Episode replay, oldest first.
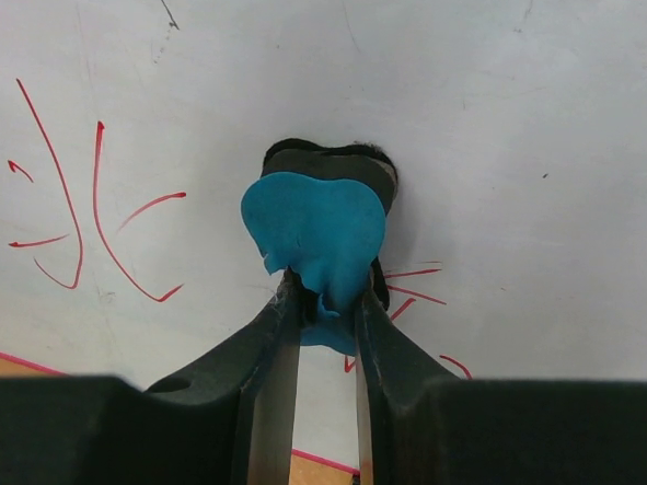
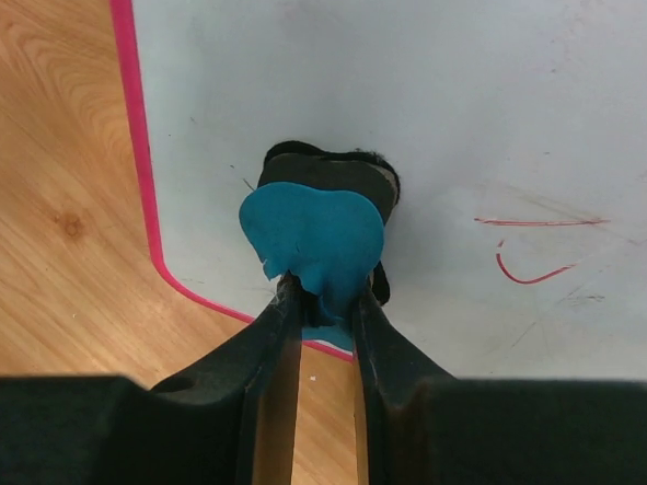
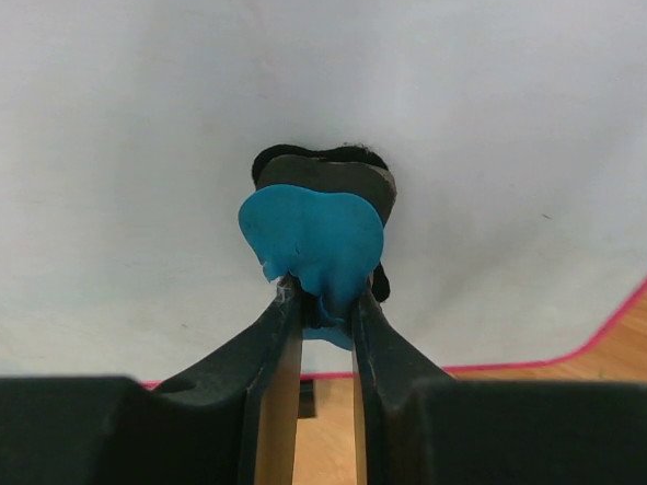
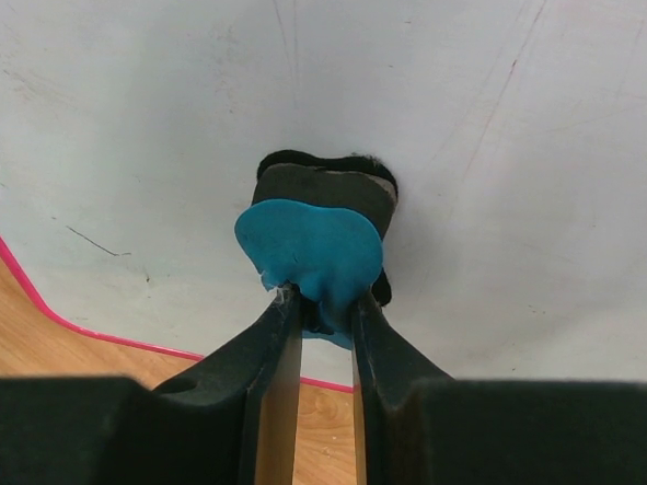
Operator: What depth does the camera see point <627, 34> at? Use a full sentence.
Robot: The z-distance from the camera to point <627, 34> is 3.0 in.
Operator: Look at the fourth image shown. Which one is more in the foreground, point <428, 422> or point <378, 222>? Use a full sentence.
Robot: Out of point <428, 422> and point <378, 222>, closest to the camera is point <428, 422>.
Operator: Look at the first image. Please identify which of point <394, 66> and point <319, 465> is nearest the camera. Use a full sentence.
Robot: Out of point <394, 66> and point <319, 465>, closest to the camera is point <394, 66>.
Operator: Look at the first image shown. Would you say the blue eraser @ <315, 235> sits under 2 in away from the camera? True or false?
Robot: false
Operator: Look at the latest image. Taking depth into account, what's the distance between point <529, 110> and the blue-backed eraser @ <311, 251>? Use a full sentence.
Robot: The distance from point <529, 110> to the blue-backed eraser @ <311, 251> is 2.3 in.
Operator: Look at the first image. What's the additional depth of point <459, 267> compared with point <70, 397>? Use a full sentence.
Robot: How much farther point <459, 267> is than point <70, 397> from the camera: 4.0 in.
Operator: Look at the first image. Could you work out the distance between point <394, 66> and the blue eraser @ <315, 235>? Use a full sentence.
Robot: Taking depth into account, point <394, 66> and the blue eraser @ <315, 235> are 1.8 in apart.
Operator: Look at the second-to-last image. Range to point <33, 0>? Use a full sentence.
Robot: Looking through the camera, point <33, 0> is about 3.8 in away.
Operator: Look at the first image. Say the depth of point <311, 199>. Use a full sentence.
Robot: The camera sees point <311, 199> at a depth of 4.6 in.
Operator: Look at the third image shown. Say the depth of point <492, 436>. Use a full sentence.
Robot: Point <492, 436> has a depth from the camera of 1.2 in.
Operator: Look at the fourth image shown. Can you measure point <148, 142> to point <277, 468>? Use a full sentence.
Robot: The real-world distance between point <148, 142> and point <277, 468> is approximately 3.6 in.
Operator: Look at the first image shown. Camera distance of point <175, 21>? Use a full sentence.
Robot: Along the camera's viewing axis, point <175, 21> is 4.5 in out.
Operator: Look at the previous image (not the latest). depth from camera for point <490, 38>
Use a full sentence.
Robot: The z-distance from the camera to point <490, 38> is 3.8 in.
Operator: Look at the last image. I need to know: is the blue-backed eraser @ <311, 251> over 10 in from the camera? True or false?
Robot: false
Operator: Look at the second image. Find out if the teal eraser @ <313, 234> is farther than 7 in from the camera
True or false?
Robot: false
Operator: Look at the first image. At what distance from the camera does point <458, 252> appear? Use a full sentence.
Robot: Along the camera's viewing axis, point <458, 252> is 5.2 in out.
